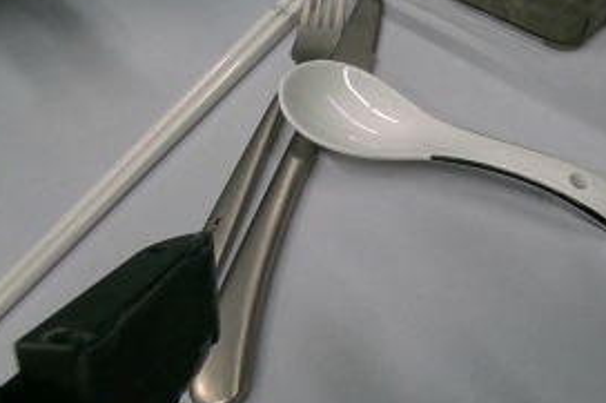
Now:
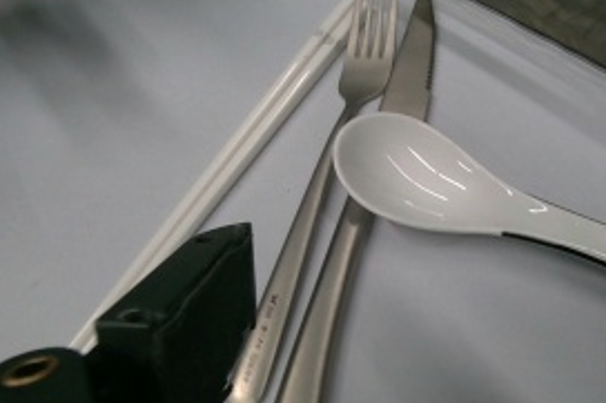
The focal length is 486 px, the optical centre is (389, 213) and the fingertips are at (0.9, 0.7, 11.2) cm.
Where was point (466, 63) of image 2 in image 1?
[409, 33]
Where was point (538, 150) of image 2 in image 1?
[469, 98]
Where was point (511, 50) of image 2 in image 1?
[450, 23]
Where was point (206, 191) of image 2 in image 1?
[157, 137]
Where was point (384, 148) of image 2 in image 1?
[326, 90]
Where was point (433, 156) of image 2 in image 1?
[371, 98]
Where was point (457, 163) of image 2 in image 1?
[393, 103]
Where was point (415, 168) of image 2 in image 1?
[355, 108]
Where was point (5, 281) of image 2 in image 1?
out of view
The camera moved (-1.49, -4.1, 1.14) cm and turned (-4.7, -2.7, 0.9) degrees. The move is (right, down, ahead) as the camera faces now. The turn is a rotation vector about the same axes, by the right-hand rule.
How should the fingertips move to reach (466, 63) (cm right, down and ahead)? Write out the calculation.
In image 1: (409, 33)
Lens distortion: small
With the camera's turn undone = (409, 33) rotated by (4.7, 2.7, -0.9) degrees = (430, -15)
Disparity in y = -15 - 63 = -78 px
Pixels from centre = -15 - 213 = -228 px
Depth = (focal length · move down - pixels from centre · move ahead) / disparity = (486 · (-4.1) - (-228) · 1.14) / (-78) = (-1992.6 - (-259.92)) / (-78) = -1732.68 / (-78) = 22.2 cm
Right of the camera = (x - centre x) · depth / focal length = (466 - 389) · 22.2 / 486 = 3.5 cm
Down from the camera = (y - centre y) · depth / focal length = (63 - 213) · 22.2 / 486 = -6.9 cm
Offset = (right, down, depth) - fingertips = (3.5, -6.9, 22.2) - (0.9, 0.7, 11.2) = (2.6, -7.6, 11.0) cm
Is that point where the fingertips would close? no
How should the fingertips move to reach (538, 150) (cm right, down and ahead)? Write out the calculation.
In image 1: (469, 98)
Lens distortion: small
With the camera's turn undone = (469, 98) rotated by (4.7, 2.7, -0.9) degrees = (493, 52)
Disparity in y = 52 - 150 = -98 px
Pixels from centre = 52 - 213 = -161 px
Depth = (focal length · move down - pixels from centre · move ahead) / disparity = (486 · (-4.1) - (-161) · 1.14) / (-98) = (-1992.6 - (-183.54)) / (-98) = -1809.06 / (-98) = 18.5 cm
Right of the camera = (x - centre x) · depth / focal length = (538 - 389) · 18.5 / 486 = 5.7 cm
Down from the camera = (y - centre y) · depth / focal length = (150 - 213) · 18.5 / 486 = -2.4 cm
Offset = (right, down, depth) - fingertips = (5.7, -2.4, 18.5) - (0.9, 0.7, 11.2) = (4.8, -3.1, 7.3) cm
Is that point where the fingertips would close? no
